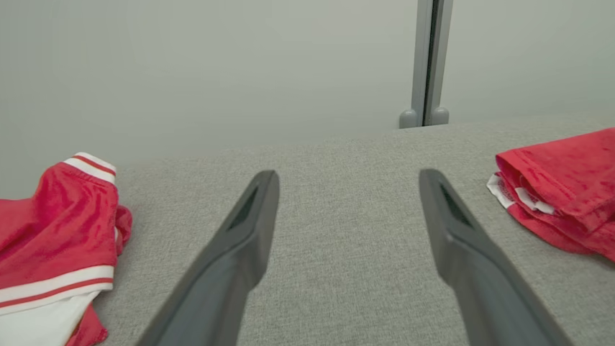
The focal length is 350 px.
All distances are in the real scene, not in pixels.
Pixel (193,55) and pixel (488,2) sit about 57.6 centimeters from each other.
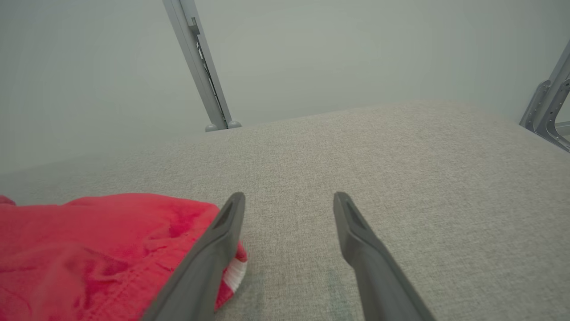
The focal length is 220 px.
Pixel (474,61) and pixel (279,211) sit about 74.9 centimeters from each other.
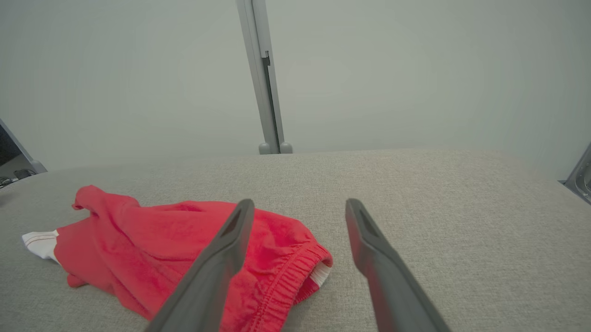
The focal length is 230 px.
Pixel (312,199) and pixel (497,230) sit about 20.4 centimeters from each other.
